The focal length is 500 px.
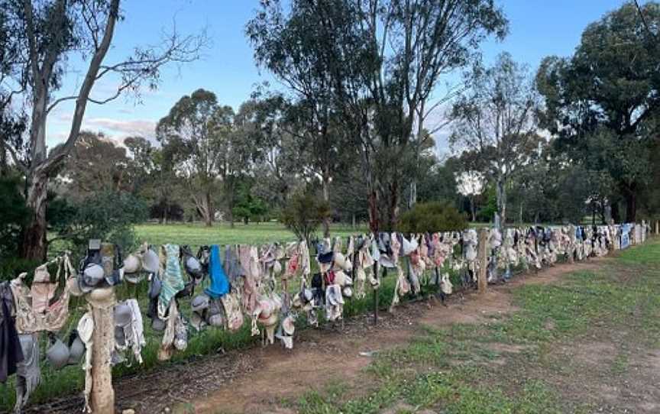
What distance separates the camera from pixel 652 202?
30281 millimetres

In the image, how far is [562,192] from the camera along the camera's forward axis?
35000 millimetres

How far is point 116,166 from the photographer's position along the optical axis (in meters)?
48.7

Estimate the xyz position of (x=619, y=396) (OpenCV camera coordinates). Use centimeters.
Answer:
(224, 146, 389)

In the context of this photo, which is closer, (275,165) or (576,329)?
(576,329)

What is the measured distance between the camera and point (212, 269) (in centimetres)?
408

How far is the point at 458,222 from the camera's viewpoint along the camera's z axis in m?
13.7

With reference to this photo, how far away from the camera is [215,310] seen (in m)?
4.09

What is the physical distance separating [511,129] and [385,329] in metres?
27.8

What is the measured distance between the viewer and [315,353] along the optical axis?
477 cm

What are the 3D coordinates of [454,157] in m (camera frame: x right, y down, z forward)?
(12.82, -5.06, 51.72)

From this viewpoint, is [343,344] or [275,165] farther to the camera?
[275,165]

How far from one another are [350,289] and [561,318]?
3.17 meters

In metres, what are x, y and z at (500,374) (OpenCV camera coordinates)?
(1.46, 1.43, 4.31)

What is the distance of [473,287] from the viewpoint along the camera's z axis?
28.3 ft

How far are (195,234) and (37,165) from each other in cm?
2406

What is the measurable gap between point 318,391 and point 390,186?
13163mm

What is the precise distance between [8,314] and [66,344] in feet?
1.49

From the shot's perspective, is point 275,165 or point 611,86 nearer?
point 611,86

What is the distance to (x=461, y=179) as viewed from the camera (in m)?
56.5

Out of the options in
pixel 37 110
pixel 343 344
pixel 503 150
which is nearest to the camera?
pixel 343 344

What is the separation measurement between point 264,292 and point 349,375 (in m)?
1.03

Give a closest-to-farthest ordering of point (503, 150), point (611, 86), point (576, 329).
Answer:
point (576, 329)
point (611, 86)
point (503, 150)
